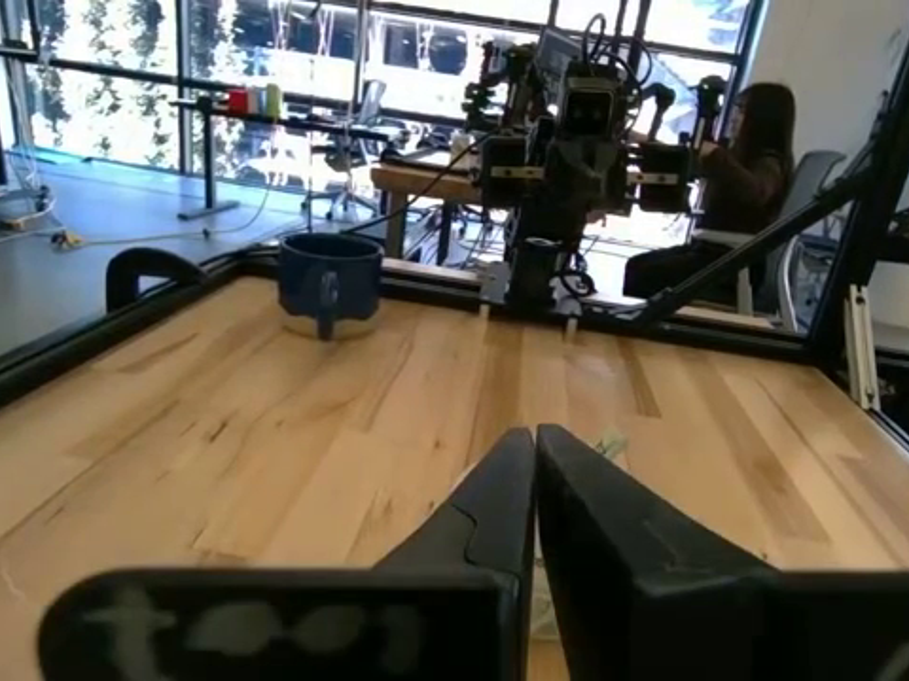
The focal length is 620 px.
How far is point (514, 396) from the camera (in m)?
0.56
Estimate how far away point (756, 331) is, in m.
0.81
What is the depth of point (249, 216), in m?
4.39
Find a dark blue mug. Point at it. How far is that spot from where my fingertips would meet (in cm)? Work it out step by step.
Where the fingertips would meet: at (540, 454), depth ≈ 11.0 cm
Dark blue mug: at (330, 263), depth ≈ 58.7 cm
Ahead = object depth - fingertip depth = 58.7 - 11.0 = 47.7 cm
Right of the fingertips ≈ -15.7 cm
Down from the fingertips ≈ -9.9 cm
Straight-line distance = √(ahead² + right² + down²) = √(47.7² + (-15.7)² + (-9.9)²) = 51.2 cm
